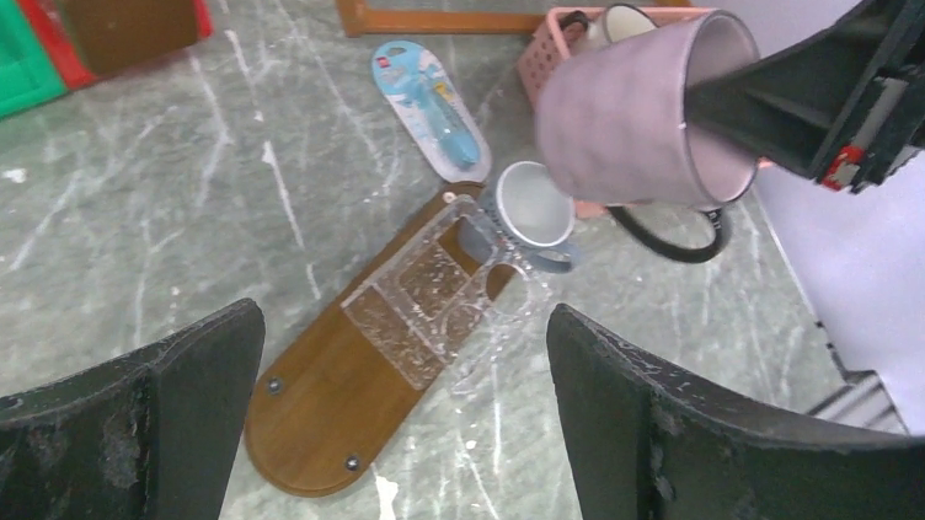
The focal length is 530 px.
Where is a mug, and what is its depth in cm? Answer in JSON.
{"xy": [626, 155], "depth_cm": 24.6}
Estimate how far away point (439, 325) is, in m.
0.345
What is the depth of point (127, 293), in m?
0.376
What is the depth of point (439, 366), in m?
0.416
